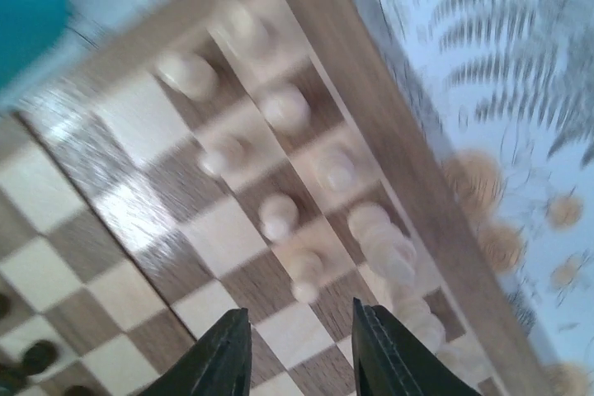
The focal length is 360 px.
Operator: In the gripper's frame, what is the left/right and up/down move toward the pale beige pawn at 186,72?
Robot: 4.7 centimetres left, 5.8 centimetres up.
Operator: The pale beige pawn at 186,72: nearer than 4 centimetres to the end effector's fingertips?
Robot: Nope.
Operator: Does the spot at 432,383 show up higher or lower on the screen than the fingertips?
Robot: Lower.
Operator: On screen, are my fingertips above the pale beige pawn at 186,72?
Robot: Nope.
